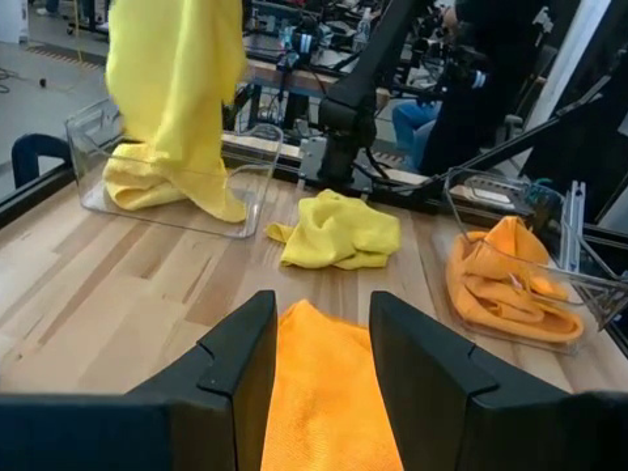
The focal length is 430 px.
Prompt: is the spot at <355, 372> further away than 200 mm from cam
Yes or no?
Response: yes

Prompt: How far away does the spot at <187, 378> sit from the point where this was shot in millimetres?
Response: 62 mm

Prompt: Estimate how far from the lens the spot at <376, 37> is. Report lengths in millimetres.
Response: 671 mm

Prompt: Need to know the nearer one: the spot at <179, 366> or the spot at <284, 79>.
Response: the spot at <179, 366>

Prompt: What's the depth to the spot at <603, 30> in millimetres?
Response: 2632 mm

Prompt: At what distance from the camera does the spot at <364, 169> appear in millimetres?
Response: 768 mm

